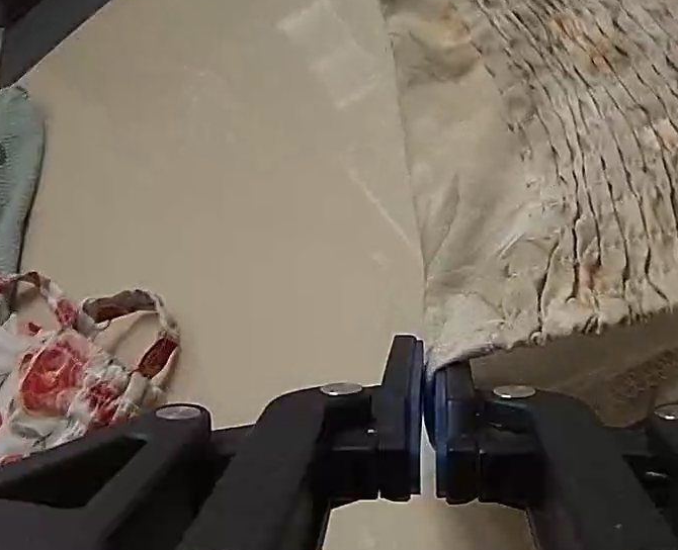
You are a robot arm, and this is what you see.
What's the distance to pixel (404, 134) from the camera position? A rough figure will do.
Pixel (404, 134) sits about 23 cm away.
What's the distance to pixel (129, 86) from the camera position? A rough figure will do.
Pixel (129, 86) sits about 37 cm away.
What's the distance to pixel (206, 533) from the camera position? A rough figure will do.
Pixel (206, 533) sits about 7 cm away.
What's the distance to pixel (121, 58) from the camera position? A rough figure will do.
Pixel (121, 58) sits about 40 cm away.
What's the distance to pixel (12, 184) from the camera position? A rough figure will do.
Pixel (12, 184) sits about 36 cm away.
What's the distance to pixel (352, 77) from the camera position? A rough figure will do.
Pixel (352, 77) sits about 28 cm away.
Depth estimate for pixel (207, 97), please. A rough figure will do.
That's 32 cm.
How far apart are pixel (207, 97) and pixel (129, 86) in real space, point to point? A rough figure will do.
The distance is about 7 cm.
